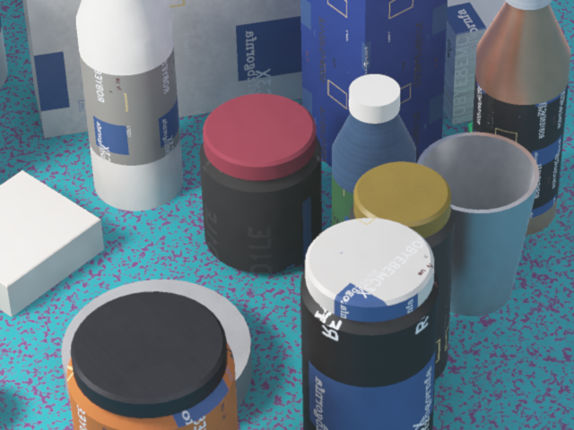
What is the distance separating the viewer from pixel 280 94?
1433mm

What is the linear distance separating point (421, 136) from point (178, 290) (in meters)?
0.21

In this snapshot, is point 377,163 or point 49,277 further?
point 49,277

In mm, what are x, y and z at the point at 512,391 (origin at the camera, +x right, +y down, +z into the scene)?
(136, 107, 1231)

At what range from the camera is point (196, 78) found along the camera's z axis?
1.41 meters

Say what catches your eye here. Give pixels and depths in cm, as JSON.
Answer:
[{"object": "box", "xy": [40, 240], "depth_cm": 129.7}]

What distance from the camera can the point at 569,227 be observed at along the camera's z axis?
1337 millimetres

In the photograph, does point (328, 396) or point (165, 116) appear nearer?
point (328, 396)

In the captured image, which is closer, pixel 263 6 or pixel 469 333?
pixel 469 333

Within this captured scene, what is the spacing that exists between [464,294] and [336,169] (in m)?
0.12

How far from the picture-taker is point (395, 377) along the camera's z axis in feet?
3.65

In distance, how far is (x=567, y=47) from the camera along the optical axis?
125.8 centimetres

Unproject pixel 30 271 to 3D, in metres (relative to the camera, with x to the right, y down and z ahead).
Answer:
(-0.160, 0.036, 1.279)

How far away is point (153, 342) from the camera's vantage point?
1.08 m

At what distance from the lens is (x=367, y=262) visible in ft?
3.61

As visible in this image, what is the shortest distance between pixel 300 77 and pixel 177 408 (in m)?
0.43

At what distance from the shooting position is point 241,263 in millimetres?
1300

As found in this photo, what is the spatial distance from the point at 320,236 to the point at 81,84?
332 millimetres
